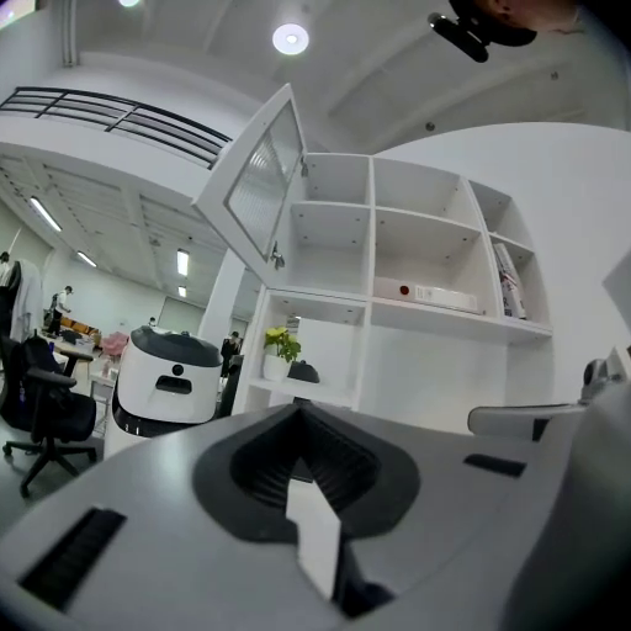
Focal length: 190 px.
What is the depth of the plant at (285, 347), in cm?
54.1
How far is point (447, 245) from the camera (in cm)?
56.8
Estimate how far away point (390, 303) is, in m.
0.441
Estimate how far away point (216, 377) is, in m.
0.913
